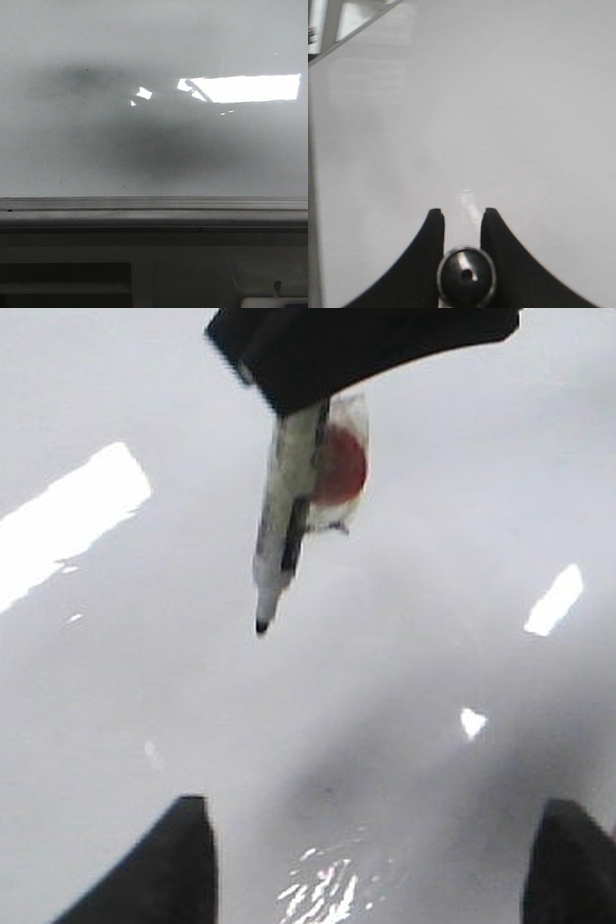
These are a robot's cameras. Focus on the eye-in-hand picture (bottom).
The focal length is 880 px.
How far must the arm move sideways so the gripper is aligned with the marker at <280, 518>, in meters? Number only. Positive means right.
-0.026
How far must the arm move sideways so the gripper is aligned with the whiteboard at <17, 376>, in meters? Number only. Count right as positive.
-0.157
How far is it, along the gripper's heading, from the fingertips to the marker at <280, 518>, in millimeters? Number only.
157
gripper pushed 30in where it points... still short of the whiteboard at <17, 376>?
No
